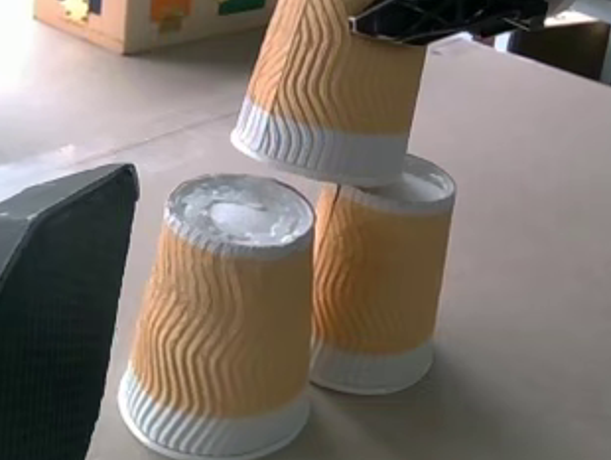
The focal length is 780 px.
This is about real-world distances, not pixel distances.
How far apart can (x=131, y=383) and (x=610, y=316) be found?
0.812 ft

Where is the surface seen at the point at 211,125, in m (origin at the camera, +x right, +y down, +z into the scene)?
(-0.065, -0.073, 0.542)

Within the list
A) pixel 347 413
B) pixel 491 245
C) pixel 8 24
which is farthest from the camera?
pixel 8 24

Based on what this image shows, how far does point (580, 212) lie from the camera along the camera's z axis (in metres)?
0.51

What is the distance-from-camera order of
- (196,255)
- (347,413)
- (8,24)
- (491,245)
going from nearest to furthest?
(196,255), (347,413), (491,245), (8,24)

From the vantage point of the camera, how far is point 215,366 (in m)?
0.27

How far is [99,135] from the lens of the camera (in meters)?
0.50

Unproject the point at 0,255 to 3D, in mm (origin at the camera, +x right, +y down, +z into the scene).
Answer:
(-27, 2, 70)

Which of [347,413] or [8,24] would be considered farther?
[8,24]

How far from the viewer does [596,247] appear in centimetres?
46.8

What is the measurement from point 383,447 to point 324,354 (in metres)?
0.04

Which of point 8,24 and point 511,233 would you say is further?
point 8,24

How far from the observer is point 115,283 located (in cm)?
9.4

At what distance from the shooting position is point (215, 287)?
0.853 feet

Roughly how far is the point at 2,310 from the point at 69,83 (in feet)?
1.74

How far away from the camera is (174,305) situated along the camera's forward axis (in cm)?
26.8

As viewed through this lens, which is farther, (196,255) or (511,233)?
(511,233)

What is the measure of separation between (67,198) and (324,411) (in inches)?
9.79

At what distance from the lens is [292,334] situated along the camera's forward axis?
28.0 cm

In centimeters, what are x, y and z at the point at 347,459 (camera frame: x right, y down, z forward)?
(1.6, 8.3, 29.5)

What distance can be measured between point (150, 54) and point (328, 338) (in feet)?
1.30

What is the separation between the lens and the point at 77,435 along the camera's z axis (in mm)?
82
